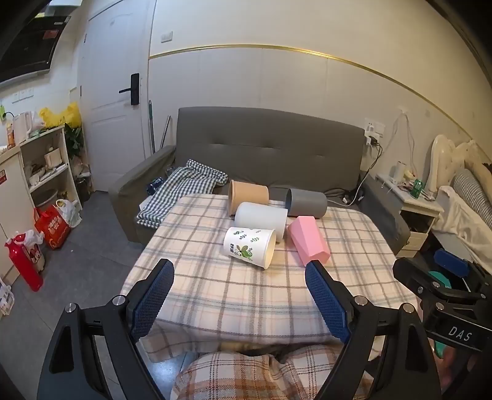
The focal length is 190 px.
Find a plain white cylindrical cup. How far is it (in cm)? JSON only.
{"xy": [261, 218], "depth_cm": 36.6}
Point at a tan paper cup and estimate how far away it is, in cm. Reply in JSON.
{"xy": [247, 195], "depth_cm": 42.9}
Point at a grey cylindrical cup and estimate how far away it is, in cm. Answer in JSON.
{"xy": [307, 202], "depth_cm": 44.6}
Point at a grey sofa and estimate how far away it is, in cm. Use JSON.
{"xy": [267, 148], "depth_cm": 102.9}
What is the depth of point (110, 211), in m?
1.339
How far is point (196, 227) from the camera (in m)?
0.423
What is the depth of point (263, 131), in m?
1.001
